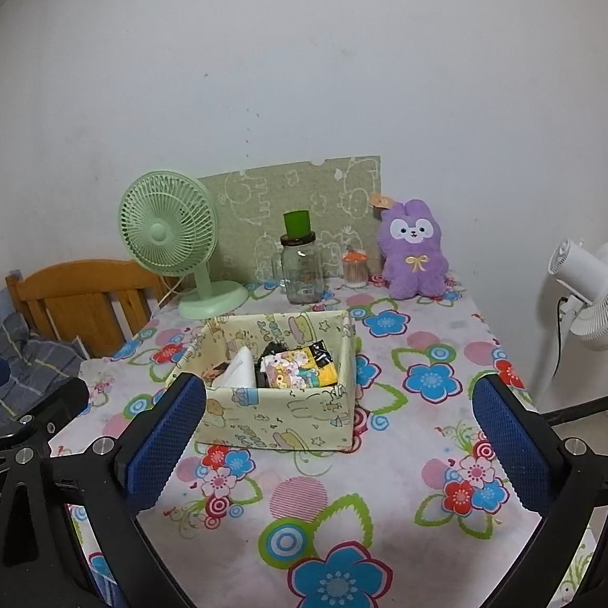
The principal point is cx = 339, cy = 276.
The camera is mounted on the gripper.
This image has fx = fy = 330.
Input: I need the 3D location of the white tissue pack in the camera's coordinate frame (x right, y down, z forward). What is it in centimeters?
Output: -11.0, 9.7, 33.9
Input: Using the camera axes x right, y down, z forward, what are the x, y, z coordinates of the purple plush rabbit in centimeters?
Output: 15.2, -6.2, 63.9
